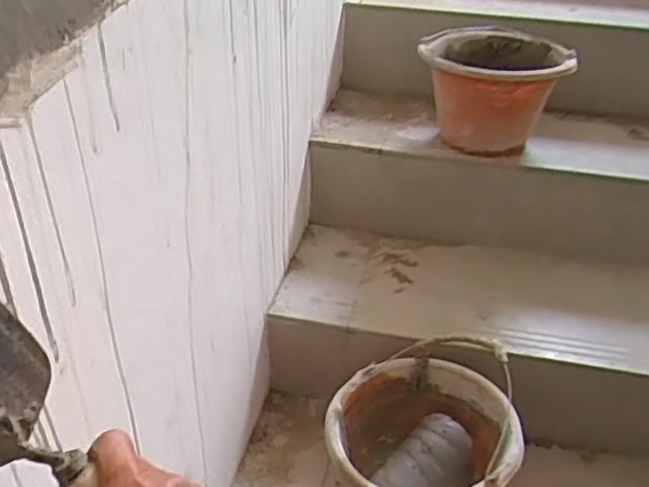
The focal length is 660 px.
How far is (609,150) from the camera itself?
123.5cm

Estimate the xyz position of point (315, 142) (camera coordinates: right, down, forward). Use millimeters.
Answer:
(-15, -175, 1146)

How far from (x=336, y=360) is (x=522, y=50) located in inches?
24.39

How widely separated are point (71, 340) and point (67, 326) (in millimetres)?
13

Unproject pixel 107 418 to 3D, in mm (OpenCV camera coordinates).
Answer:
(-182, 147, 555)

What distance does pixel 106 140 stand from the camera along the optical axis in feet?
1.646

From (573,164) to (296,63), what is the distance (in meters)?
0.601

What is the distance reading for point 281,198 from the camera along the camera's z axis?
103.2 centimetres

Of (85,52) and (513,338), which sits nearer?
(85,52)

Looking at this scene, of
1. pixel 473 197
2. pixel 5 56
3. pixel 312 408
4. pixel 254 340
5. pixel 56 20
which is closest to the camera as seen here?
pixel 5 56

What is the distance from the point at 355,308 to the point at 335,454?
268mm

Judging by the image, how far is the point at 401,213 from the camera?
54.80 inches

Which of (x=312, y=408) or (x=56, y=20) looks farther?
(x=312, y=408)

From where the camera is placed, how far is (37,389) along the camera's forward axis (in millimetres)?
398

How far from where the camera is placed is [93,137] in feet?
1.590

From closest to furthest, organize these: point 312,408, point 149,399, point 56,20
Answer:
1. point 56,20
2. point 149,399
3. point 312,408

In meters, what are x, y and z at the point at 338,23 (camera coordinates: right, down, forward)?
(0.027, -0.410, 1.232)

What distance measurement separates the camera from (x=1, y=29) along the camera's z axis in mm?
374

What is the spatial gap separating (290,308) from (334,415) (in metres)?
0.220

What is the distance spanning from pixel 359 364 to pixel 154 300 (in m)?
0.494

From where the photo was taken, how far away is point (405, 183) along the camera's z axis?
135.3 centimetres

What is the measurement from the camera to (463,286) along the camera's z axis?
123.3 centimetres
